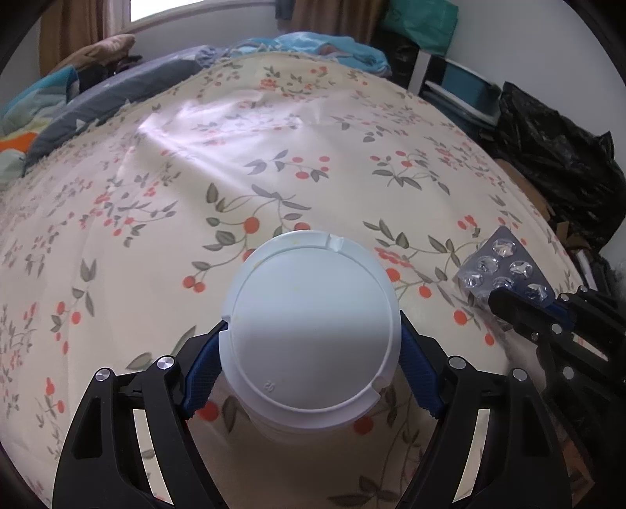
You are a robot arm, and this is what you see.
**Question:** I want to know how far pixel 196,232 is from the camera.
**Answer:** Around 156 millimetres.

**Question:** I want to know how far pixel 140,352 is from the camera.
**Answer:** Around 104 millimetres.

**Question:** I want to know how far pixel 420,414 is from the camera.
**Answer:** Around 95 millimetres.

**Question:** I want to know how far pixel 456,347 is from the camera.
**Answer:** Around 113 millimetres.

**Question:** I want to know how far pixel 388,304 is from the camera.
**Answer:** Around 97 millimetres.

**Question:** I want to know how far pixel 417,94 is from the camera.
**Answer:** Around 1016 millimetres.

